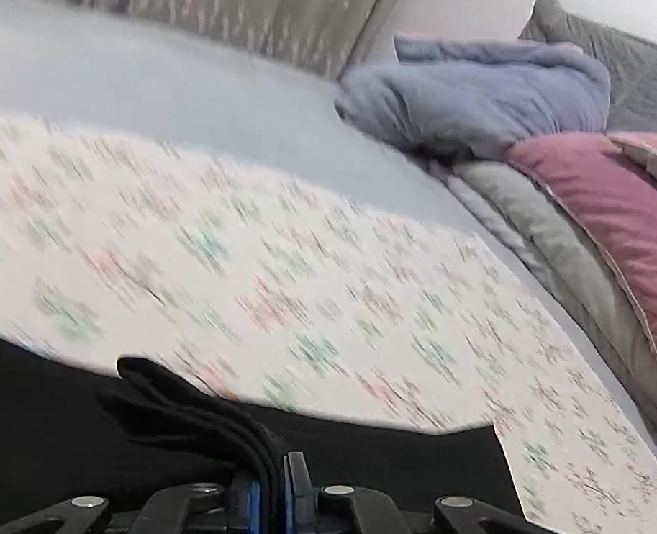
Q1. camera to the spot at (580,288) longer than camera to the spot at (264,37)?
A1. No.

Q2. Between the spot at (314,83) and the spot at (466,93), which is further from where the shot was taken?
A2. The spot at (314,83).

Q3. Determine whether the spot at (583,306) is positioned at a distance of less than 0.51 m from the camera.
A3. No.

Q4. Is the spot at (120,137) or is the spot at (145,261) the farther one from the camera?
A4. The spot at (120,137).

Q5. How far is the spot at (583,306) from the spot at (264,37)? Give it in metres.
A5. 1.874 m.

